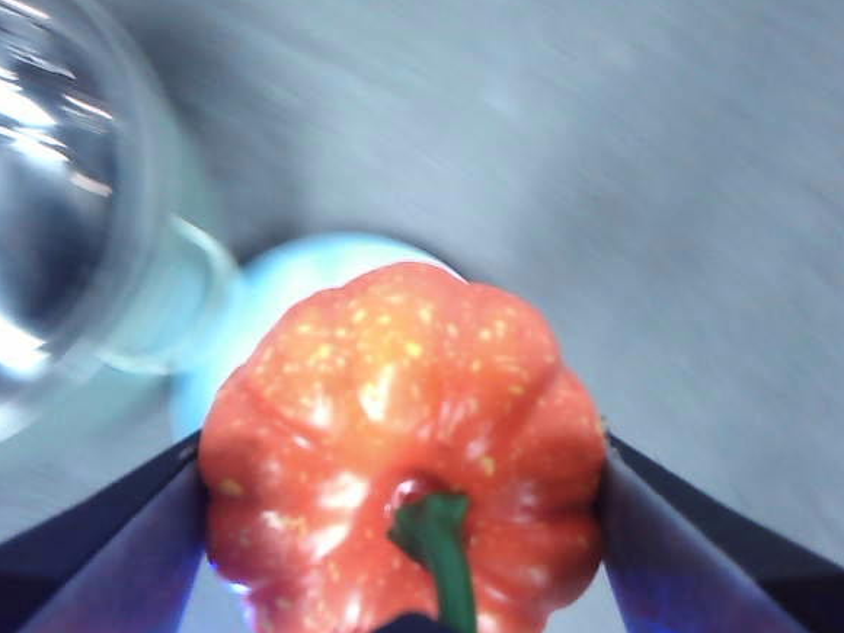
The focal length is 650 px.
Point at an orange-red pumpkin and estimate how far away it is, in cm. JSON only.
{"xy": [400, 451], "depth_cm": 10.0}
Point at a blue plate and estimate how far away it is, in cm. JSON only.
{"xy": [267, 283], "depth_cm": 39.5}
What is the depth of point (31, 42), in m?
0.312
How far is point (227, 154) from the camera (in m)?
0.422
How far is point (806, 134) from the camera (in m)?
0.457
